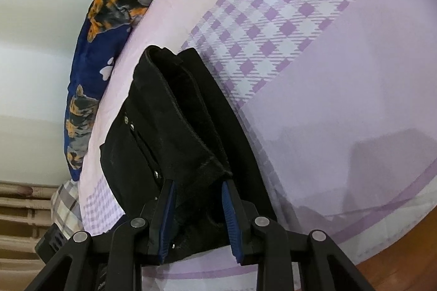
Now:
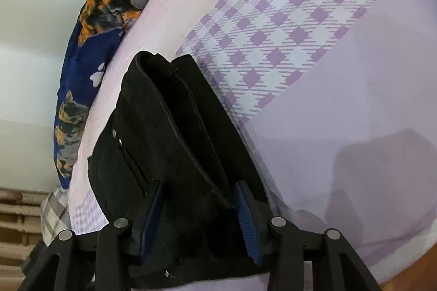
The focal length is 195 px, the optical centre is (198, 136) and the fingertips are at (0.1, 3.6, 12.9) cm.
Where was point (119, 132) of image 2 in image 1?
[131, 119]
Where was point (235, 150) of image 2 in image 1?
[234, 130]
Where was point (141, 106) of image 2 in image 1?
[150, 95]
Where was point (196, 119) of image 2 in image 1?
[201, 106]
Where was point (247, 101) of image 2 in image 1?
[243, 86]
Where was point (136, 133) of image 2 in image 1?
[146, 119]
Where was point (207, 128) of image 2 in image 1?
[210, 114]
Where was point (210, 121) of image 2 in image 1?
[212, 107]
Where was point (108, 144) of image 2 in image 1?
[119, 131]
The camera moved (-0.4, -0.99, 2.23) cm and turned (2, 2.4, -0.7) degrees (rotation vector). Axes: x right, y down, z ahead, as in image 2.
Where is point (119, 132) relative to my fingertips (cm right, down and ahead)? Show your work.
Same point in image 1: (131, 119)
Lens distortion: small
Corrected for the turn = (131, 119) rotated by (-2, -2.4, 0.7) degrees = (122, 125)
Disparity in y = 125 - 132 = -7 px, too small to triangulate
Depth ≈ 18.7 cm
Right of the camera ≈ -8.1 cm
Down from the camera ≈ -0.3 cm
From the fingertips = (right, down, depth) - fingertips = (-8.1, -0.3, 18.7) - (0.1, 3.6, 12.9) = (-8.2, -3.9, 5.8) cm
Between the fingers? no
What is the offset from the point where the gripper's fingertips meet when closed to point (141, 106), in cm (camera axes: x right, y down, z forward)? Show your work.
Same point in image 1: (150, 95)
Lens distortion: small
Corrected for the turn = (150, 95) rotated by (-2, -2.4, 0.7) degrees = (142, 101)
Disparity in y = 101 - 106 = -5 px, too small to triangulate
Depth ≈ 14.3 cm
Right of the camera ≈ -4.4 cm
Down from the camera ≈ -2.3 cm
From the fingertips = (right, down, depth) - fingertips = (-4.4, -2.3, 14.3) - (0.1, 3.6, 12.9) = (-4.5, -5.9, 1.4) cm
Between the fingers? no
